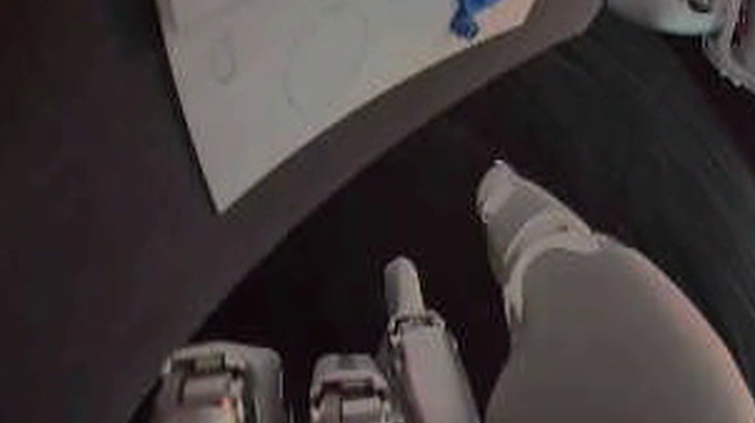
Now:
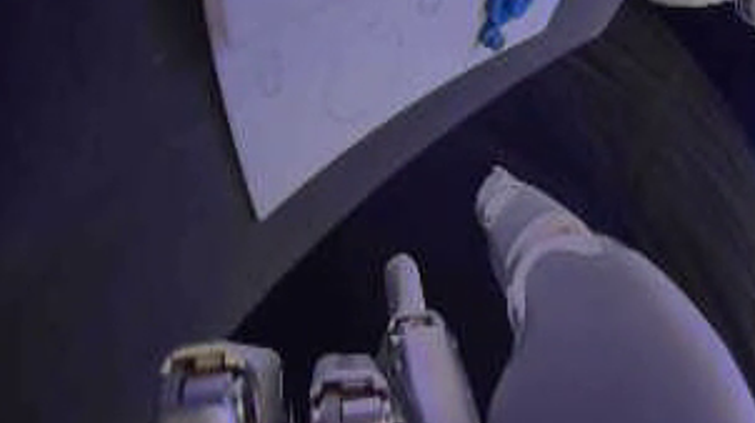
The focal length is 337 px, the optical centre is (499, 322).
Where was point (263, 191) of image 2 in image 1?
[222, 183]
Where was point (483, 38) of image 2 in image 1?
[456, 27]
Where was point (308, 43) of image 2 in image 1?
[264, 28]
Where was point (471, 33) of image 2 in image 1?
[443, 21]
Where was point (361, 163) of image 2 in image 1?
[328, 156]
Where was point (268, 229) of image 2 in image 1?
[229, 222]
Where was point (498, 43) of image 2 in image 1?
[473, 33]
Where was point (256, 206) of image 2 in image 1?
[215, 199]
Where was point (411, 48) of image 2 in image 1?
[377, 35]
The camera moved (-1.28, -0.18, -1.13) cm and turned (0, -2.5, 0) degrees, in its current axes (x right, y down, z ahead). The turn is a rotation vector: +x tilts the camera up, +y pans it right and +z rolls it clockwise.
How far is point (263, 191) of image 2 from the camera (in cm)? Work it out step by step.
Match in image 1: (222, 183)
Lens distortion: too large to triangulate
Depth ≈ 17.4 cm
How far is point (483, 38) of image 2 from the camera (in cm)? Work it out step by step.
Match in image 1: (456, 27)
Lens distortion: too large to triangulate
Depth ≈ 27.0 cm
